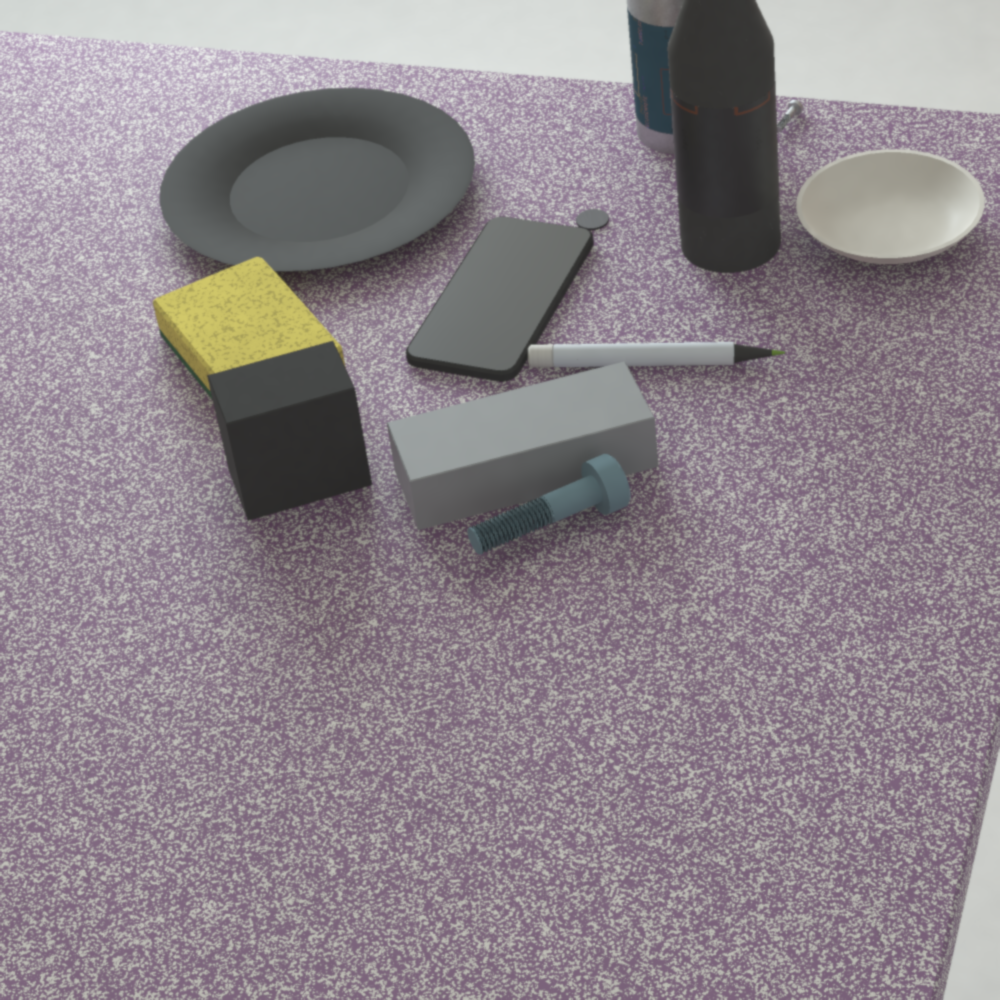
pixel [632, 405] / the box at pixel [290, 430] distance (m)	0.18
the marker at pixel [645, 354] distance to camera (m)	1.44
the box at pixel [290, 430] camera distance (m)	1.35
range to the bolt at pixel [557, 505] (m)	1.34
